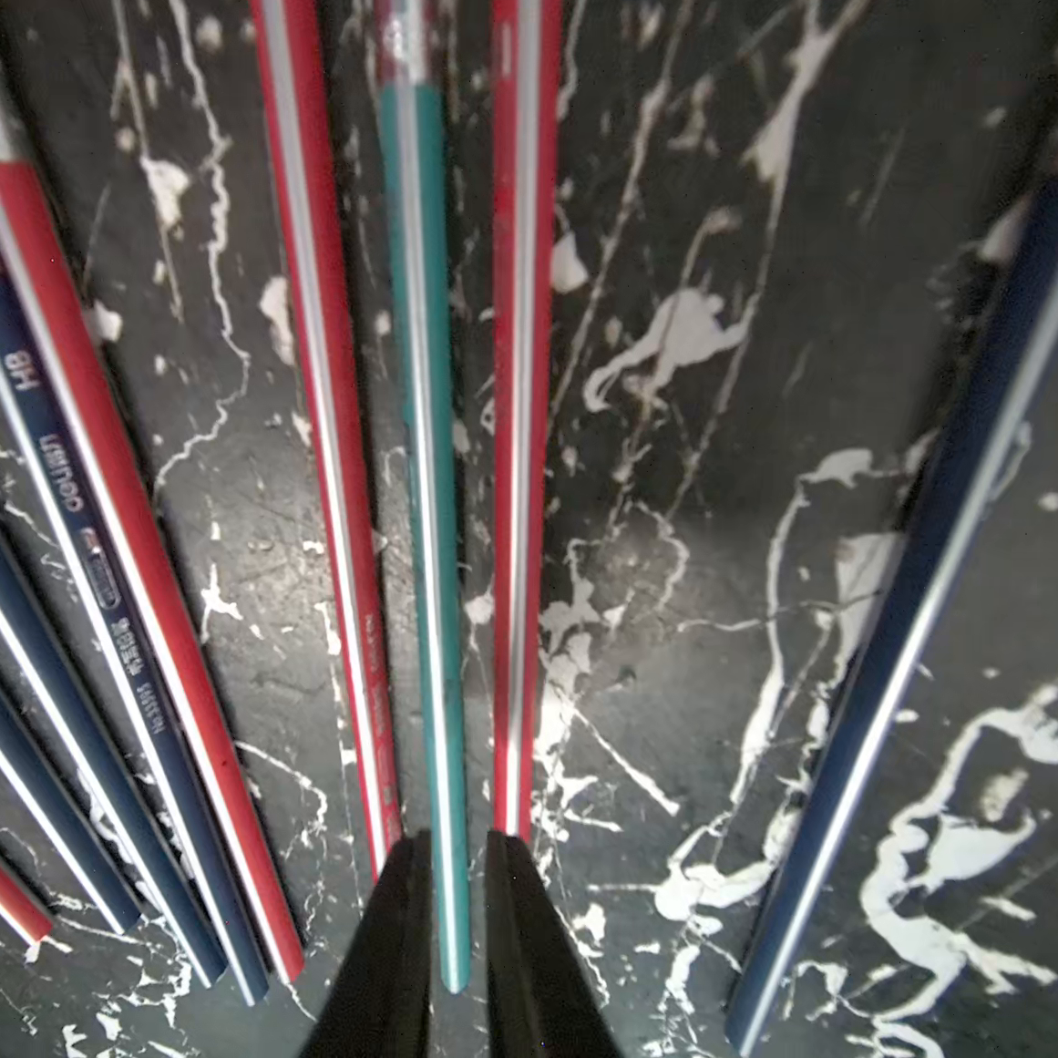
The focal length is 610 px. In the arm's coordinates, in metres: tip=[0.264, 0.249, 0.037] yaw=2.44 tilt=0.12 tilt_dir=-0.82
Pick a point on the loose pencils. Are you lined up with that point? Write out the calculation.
Loose pencils: pixel (137, 532)
Where the gripper would land: (480, 751)
Error right in the picture ≈ -0.057 m
Error up in the picture ≈ 0.041 m
Picture right, in the arm's axes = (cos(yaw), sin(yaw)) = (cos(2.44), sin(2.44)) = (-0.764, 0.645)
Picture up, in the arm's axes = (-sin(yaw), cos(yaw)) = (-0.645, -0.764)
Move = error right × picture right + error up × picture up = -0.057 × (-0.764, 0.645) + 0.041 × (-0.645, -0.764) = (0.017, -0.068) m
Goal = tip + move = (0.264, 0.249) + (0.017, -0.068) = (0.281, 0.181) m
Distance to move = √(0.017² + (-0.068)²) = 0.070 m
Lined up (within 0.02 m)? 0.070 ≥ 0.02, so no
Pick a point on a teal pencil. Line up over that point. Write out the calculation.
Teal pencil: pixel (416, 391)
Where the gripper would land: (480, 751)
Error right in the picture ≈ -0.009 m
Error up in the picture ≈ 0.065 m
Picture right, in the arm's axes = (cos(yaw), sin(yaw)) = (cos(2.44), sin(2.44)) = (-0.764, 0.645)
Picture up, in the arm's axes = (-sin(yaw), cos(yaw)) = (-0.645, -0.764)
Move = error right × picture right + error up × picture up = -0.009 × (-0.764, 0.645) + 0.065 × (-0.645, -0.764) = (-0.035, -0.055) m
Goal = tip + move = (0.264, 0.249) + (-0.035, -0.055) = (0.229, 0.194) m
Distance to move = √((-0.035)² + (-0.055)²) = 0.065 m
Lined up already (within 0.02 m)? 0.065 ≥ 0.02, so no
